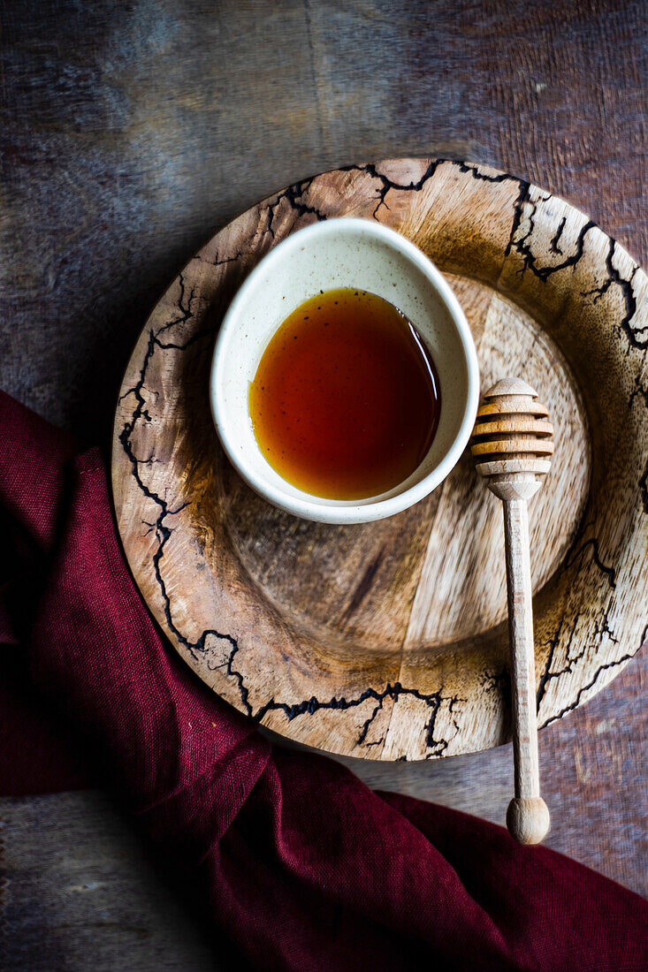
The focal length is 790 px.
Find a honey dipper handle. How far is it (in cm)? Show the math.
Pixel: (522, 682)
Edges: (515, 498), (530, 843)
Apparent size = √((530 - 515)² + (843 - 498)²) = 345 px
Real size ≈ 11.8 cm
Distance from the camera = focal length × real size / apparent size = 790 × 11.8 / 345 = 27.0 cm
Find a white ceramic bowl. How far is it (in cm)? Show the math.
Pixel: (286, 293)
Edges: (330, 521), (354, 221)
Apparent size = √((354 - 330)² + (521 - 221)²) = 301 px
Real size ≈ 10.2 cm
Distance from the camera = focal length × real size / apparent size = 790 × 10.2 / 301 = 26.8 cm
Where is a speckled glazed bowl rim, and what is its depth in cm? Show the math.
Pixel: (235, 348)
Edges: (326, 520), (352, 216)
Apparent size = √((352 - 326)² + (520 - 216)²) = 305 px
Real size ≈ 9.9 cm
Distance from the camera = focal length × real size / apparent size = 790 × 9.9 / 305 = 25.6 cm
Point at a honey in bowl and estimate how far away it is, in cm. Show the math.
Pixel: (345, 397)
Edges: (339, 497), (350, 290)
Apparent size = √((350 - 339)² + (497 - 290)²) = 207 px
Real size ≈ 7.6 cm
Distance from the camera = focal length × real size / apparent size = 790 × 7.6 / 207 = 29.0 cm
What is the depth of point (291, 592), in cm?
28.9
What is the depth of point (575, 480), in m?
0.290
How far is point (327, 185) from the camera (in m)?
0.267
